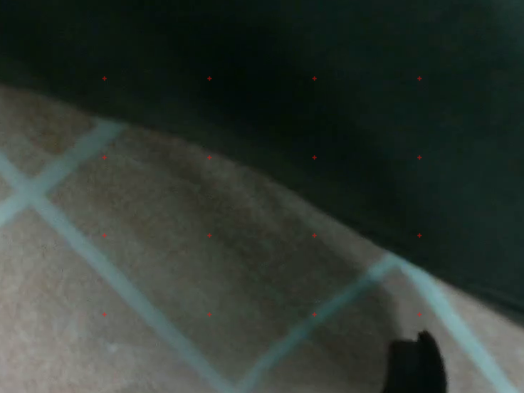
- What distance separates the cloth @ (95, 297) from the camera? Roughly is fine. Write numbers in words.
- Five inches.
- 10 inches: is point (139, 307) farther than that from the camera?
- No.
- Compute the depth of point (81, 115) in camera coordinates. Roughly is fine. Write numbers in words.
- Four inches.
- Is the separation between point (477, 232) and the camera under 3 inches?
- No.
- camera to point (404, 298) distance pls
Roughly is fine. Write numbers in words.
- Five inches.
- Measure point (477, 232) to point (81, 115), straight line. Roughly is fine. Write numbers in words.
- Three inches.
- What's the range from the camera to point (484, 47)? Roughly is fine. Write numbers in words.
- Four inches.
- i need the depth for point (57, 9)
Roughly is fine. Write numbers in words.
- Four inches.
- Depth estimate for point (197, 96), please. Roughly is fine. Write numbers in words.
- Four inches.
